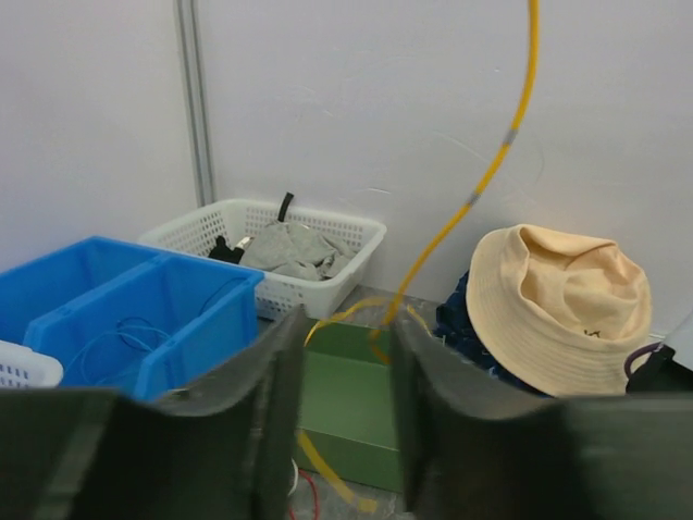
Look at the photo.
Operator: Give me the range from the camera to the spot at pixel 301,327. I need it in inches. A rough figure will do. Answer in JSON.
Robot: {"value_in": 5}
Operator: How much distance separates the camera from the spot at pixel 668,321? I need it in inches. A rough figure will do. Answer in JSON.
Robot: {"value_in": 25}
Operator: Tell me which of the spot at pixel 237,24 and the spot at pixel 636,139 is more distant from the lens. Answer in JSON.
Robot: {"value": "spot at pixel 237,24"}
